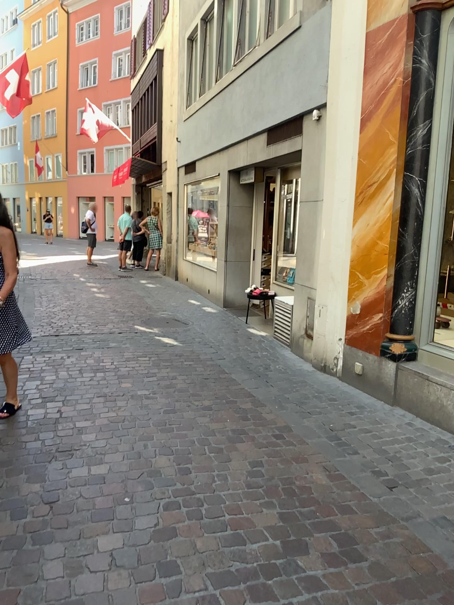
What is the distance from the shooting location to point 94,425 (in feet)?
11.2

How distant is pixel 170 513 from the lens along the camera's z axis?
7.94ft

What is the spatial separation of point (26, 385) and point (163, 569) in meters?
2.54

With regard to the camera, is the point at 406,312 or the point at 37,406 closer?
the point at 37,406

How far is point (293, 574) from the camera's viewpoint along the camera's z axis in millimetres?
2039

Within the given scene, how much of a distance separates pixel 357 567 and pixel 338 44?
4141 mm

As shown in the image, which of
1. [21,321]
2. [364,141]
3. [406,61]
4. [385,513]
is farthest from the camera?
[364,141]

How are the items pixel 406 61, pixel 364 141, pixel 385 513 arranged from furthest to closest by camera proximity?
pixel 364 141 > pixel 406 61 > pixel 385 513

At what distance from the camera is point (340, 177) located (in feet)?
14.9

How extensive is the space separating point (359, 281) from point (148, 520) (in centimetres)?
272

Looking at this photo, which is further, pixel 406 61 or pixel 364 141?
pixel 364 141

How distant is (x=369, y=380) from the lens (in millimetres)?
4289

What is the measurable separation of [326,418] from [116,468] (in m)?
1.65

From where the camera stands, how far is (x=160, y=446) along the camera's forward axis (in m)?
3.13

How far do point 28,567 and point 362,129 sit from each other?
381 cm

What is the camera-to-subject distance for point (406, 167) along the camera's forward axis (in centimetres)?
400

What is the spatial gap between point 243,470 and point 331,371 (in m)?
2.20

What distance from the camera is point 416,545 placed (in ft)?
7.47

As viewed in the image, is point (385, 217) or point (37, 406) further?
point (385, 217)

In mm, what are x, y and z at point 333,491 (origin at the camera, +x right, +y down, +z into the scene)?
(566, 1024, 2705)

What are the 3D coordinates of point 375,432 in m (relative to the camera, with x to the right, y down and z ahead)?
(1.03, 0.92, 3.52)

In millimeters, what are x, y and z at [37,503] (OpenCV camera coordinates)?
(-935, 997, 2480)

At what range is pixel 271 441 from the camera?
330cm
